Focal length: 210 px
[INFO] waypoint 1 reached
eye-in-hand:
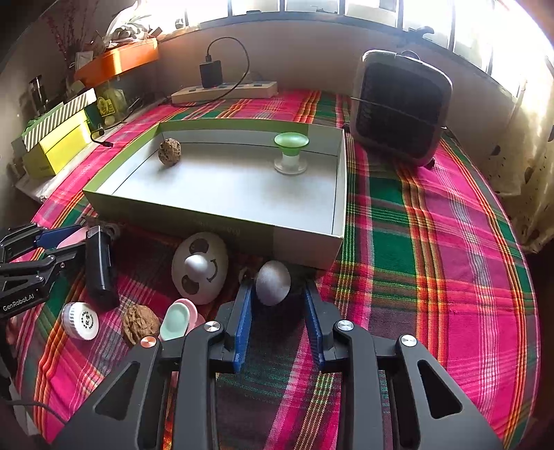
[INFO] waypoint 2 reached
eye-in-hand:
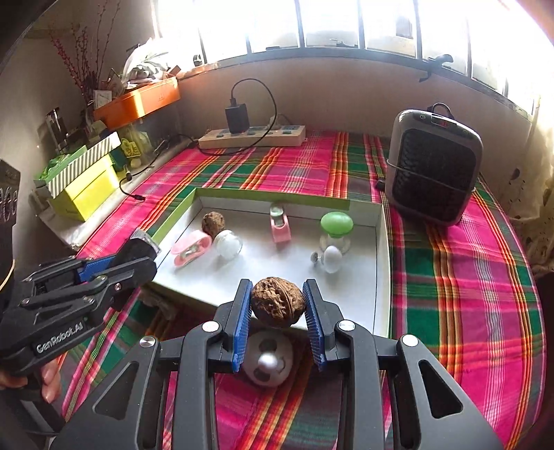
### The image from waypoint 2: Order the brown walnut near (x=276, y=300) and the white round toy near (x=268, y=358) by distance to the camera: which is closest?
the brown walnut

